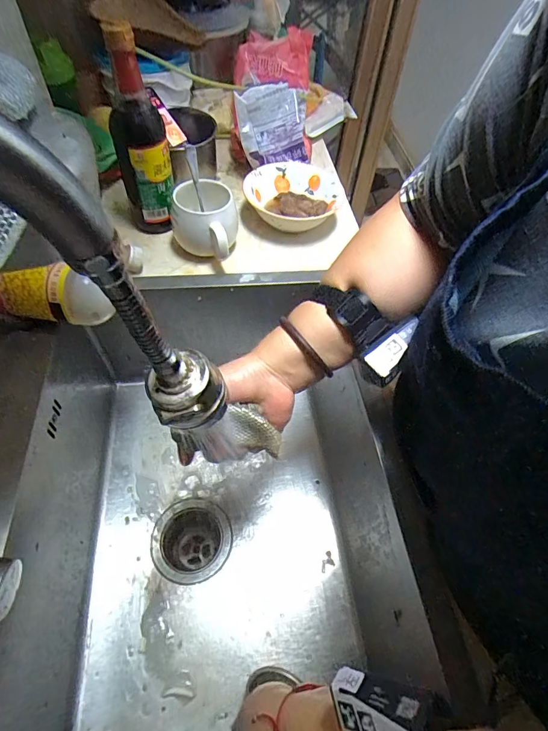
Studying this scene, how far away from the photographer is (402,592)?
14.43 inches

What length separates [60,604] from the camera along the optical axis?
0.428 meters

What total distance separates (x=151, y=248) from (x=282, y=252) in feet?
0.632

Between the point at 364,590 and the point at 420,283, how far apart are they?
37.6cm

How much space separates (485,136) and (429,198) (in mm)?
67

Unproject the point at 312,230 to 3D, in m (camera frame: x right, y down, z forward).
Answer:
(0.059, -0.207, 0.599)

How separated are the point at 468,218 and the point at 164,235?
16.93 inches

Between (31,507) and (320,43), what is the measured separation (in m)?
1.137

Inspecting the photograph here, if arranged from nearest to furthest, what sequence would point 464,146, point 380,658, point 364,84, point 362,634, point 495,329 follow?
point 495,329 → point 464,146 → point 380,658 → point 362,634 → point 364,84

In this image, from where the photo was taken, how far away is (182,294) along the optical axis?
539 millimetres

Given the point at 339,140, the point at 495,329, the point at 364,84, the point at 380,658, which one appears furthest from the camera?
the point at 339,140

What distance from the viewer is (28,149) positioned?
12.6 cm

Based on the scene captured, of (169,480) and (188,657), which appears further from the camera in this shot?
(169,480)

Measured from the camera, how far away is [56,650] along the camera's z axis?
410 mm

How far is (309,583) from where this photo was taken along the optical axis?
0.519 meters

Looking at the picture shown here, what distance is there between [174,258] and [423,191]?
1.160 feet

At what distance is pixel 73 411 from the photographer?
50.0cm

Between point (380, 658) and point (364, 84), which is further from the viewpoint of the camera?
point (364, 84)

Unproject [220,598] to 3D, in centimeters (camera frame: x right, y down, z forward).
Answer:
(-6.9, 30.1, 50.4)

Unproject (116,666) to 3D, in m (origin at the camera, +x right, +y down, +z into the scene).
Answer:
(-0.184, 0.352, 0.456)

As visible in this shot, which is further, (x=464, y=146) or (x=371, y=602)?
(x=371, y=602)

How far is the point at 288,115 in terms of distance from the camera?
615 millimetres

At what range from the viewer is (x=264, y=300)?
0.570 meters
